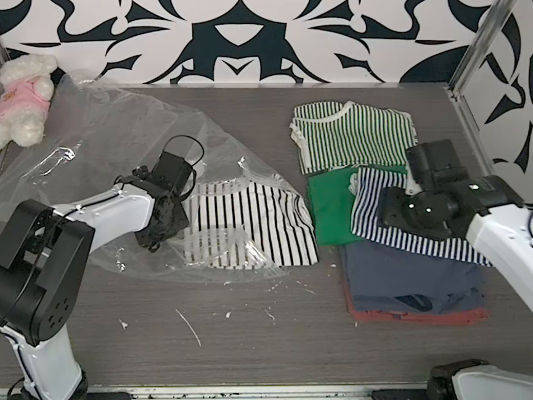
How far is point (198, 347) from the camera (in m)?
0.824
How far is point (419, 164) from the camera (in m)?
0.665
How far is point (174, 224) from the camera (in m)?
0.872
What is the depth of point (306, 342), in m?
0.826
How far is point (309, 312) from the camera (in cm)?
86.6
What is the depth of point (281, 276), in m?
0.893
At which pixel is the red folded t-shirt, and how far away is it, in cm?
(474, 317), 83.0 cm
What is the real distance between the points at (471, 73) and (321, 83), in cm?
38.0
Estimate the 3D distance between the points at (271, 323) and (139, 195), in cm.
38.0
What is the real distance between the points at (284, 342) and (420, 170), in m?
0.400
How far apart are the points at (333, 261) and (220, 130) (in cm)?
36.2
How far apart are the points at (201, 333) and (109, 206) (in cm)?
37.4
